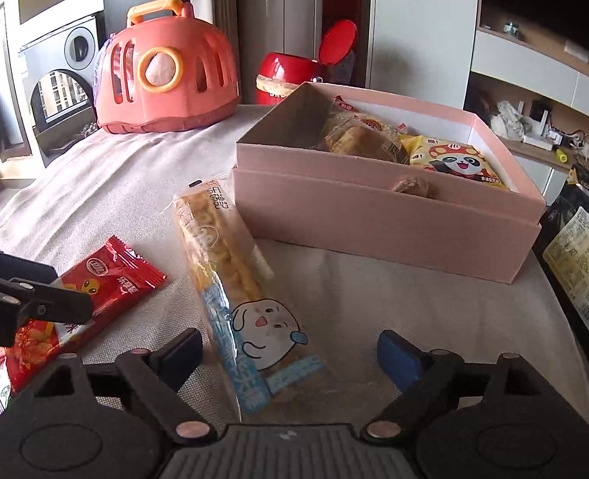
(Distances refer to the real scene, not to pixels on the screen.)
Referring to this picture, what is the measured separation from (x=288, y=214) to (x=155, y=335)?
4.23 inches

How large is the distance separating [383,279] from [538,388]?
13.4 cm

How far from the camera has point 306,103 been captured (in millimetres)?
321

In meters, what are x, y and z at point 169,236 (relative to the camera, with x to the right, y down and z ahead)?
(-0.091, -0.003, 0.223)

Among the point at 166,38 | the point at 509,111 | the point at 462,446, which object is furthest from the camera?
the point at 509,111

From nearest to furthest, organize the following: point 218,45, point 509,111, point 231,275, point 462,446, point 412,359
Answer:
point 462,446
point 412,359
point 231,275
point 218,45
point 509,111

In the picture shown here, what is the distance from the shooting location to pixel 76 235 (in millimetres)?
224

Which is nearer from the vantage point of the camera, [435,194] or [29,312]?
[29,312]

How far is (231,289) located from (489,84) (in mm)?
1757

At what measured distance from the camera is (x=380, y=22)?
1.09 m

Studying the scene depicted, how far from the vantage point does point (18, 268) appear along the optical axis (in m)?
0.15

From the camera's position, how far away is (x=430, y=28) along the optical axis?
1047mm

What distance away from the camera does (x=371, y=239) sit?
199 millimetres

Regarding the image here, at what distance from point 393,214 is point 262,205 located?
3.16 inches

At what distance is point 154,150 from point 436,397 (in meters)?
0.37

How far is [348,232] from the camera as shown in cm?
20.0

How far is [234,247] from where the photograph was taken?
16.9cm

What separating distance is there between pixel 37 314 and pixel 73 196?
0.20 meters

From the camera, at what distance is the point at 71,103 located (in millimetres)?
1168

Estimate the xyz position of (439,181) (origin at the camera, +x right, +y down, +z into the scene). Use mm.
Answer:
(81, -33, 167)

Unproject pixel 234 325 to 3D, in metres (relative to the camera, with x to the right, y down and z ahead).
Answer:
(-0.025, 0.035, 0.130)

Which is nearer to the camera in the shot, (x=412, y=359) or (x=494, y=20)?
(x=412, y=359)

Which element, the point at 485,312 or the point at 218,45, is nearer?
the point at 485,312
